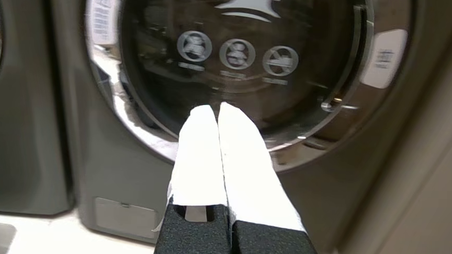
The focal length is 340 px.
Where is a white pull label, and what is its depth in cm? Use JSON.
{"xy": [381, 68], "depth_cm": 56.3}
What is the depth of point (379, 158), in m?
0.684
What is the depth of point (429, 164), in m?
0.649
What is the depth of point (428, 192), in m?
0.679
